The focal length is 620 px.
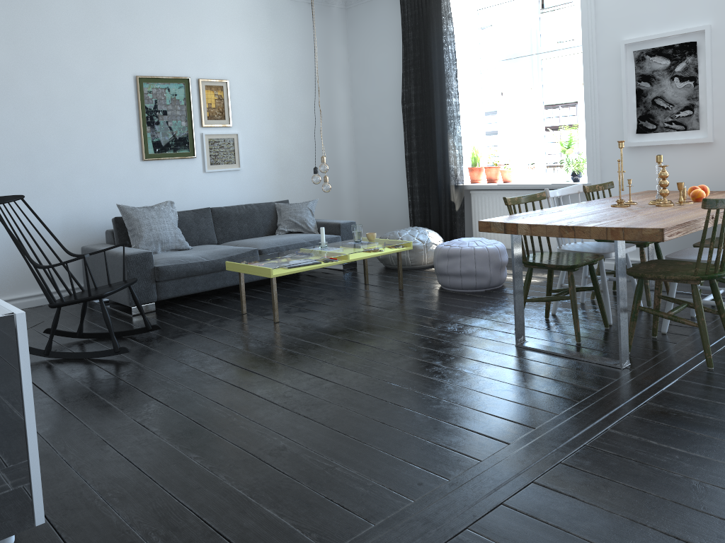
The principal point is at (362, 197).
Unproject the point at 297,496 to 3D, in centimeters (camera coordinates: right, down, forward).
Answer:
(-22, 99, 206)

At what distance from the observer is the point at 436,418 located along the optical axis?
2.61m

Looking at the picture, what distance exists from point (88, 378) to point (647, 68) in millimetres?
4664

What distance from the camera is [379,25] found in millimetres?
7341

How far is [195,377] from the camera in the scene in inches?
130

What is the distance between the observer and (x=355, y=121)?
7797mm

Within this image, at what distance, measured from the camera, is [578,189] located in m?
4.33

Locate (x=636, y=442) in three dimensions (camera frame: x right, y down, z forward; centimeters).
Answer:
(101, 91, 229)

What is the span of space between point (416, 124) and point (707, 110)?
9.56 ft

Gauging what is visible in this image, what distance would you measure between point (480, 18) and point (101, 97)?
401 cm

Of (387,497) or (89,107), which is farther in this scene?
(89,107)

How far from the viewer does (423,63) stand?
6696 millimetres

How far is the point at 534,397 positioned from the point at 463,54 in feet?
15.7

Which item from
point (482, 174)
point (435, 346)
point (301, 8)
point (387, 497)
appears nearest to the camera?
point (387, 497)

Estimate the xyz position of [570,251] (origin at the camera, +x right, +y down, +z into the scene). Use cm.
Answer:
(133, 35, 399)

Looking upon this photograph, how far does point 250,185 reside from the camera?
6.83 meters

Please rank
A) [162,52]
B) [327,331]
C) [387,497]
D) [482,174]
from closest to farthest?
[387,497] → [327,331] → [162,52] → [482,174]

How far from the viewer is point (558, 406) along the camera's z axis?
8.71ft

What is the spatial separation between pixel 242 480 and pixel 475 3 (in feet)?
19.3

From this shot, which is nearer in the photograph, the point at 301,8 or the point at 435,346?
the point at 435,346

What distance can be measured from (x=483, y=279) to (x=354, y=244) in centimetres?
615

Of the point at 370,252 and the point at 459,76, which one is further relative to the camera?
the point at 459,76

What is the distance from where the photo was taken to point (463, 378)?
10.0 ft
